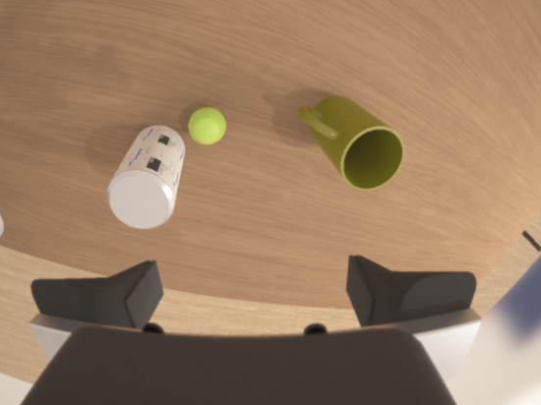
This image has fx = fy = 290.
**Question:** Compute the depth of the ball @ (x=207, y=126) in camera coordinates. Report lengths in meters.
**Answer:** Approx. 0.296 m

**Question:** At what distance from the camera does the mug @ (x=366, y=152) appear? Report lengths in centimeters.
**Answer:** Approx. 33.7 cm

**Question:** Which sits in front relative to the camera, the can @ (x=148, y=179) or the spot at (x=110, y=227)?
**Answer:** The can @ (x=148, y=179)

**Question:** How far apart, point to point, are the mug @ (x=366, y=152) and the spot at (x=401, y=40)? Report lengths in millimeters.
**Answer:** Approx. 161 mm

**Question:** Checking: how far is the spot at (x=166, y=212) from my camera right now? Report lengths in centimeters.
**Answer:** Approx. 25.4 cm

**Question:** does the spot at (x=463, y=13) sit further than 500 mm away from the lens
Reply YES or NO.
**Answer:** NO

